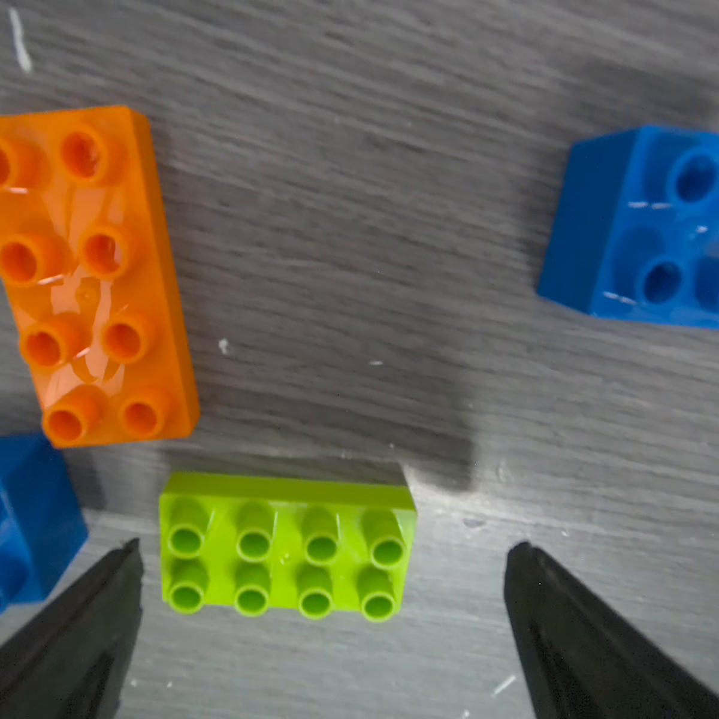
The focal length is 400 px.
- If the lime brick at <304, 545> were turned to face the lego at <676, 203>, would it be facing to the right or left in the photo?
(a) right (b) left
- a
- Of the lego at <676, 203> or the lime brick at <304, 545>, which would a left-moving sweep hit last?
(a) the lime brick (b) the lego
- a
